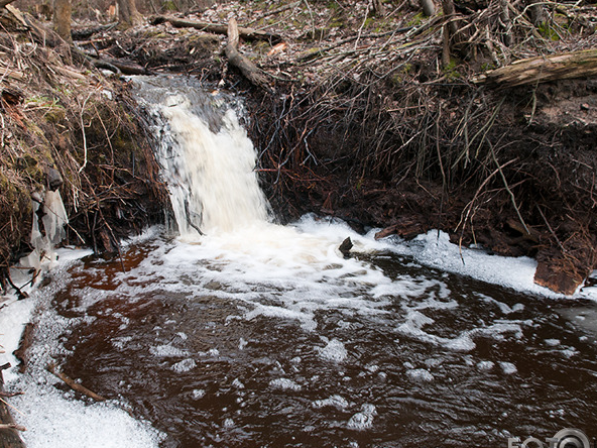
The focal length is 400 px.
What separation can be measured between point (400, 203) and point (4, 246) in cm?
462

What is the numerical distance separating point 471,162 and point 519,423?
3.27 metres

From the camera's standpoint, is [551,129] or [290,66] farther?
[290,66]

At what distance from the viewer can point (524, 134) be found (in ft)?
15.6

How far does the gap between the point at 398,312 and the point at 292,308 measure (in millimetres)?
1055

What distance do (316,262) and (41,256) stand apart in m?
3.04

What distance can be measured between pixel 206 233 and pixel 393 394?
142 inches

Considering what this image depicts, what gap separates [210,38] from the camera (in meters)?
8.67

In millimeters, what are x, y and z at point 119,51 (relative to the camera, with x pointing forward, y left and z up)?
(8678, 3914, 3755)

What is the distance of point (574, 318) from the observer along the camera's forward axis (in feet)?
12.9

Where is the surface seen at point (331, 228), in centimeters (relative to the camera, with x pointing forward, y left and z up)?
(612, -50, -7)

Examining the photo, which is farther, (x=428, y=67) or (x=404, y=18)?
(x=404, y=18)

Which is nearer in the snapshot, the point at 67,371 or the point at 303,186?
the point at 67,371

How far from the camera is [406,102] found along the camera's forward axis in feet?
17.6

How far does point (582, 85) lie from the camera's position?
4.63 meters

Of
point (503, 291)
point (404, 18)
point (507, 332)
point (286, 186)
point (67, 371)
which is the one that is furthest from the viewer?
point (404, 18)

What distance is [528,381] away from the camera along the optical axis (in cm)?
305

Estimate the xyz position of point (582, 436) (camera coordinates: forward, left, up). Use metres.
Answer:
(2.58, -1.83, -1.37)

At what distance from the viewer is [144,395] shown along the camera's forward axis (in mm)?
2796

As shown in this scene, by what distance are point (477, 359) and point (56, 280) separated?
415 cm

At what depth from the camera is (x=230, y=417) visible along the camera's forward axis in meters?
2.65

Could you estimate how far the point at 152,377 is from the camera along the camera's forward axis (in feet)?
9.71

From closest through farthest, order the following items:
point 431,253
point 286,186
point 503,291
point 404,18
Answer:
point 503,291, point 431,253, point 286,186, point 404,18
